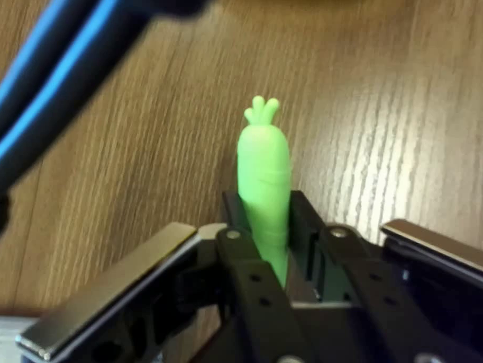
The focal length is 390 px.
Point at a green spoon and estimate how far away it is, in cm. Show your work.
Location: (263, 156)
Edges: (237, 192), (290, 191)
Size in pixels = √((290 - 237)² + (192 - 191)²) = 53 px
Physical size ≈ 2.2 cm
Distance from the camera = focal length × physical size / size in pixels = 390 × 2.2 / 53 = 16.2 cm
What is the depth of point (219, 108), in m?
0.214
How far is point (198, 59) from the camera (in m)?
0.221
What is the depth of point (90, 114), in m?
0.227
